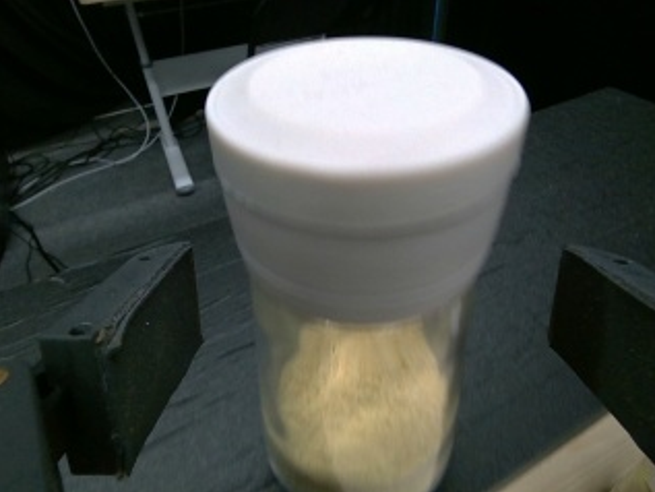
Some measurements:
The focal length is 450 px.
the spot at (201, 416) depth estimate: 18.6 cm
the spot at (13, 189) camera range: 215.3 cm
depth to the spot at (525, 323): 20.1 cm
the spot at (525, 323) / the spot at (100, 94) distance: 264.9 cm
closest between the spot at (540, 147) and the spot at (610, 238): the spot at (610, 238)
